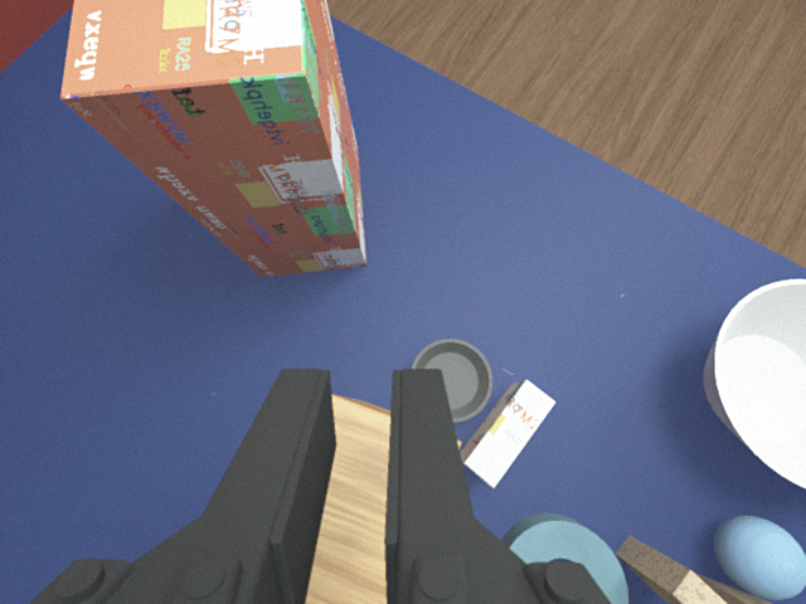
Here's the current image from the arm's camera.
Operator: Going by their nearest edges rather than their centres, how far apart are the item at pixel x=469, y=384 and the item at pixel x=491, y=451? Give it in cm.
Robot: 0.6
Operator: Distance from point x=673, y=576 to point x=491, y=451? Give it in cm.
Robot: 10.0
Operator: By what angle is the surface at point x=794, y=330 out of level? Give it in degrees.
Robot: 62
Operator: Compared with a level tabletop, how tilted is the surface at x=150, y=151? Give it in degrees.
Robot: 90
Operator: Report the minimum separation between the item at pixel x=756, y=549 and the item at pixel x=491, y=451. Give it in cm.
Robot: 11.8
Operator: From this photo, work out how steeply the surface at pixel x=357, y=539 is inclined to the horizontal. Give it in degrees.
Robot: 0
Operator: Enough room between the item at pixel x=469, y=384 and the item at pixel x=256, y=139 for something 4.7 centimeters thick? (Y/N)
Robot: Y.
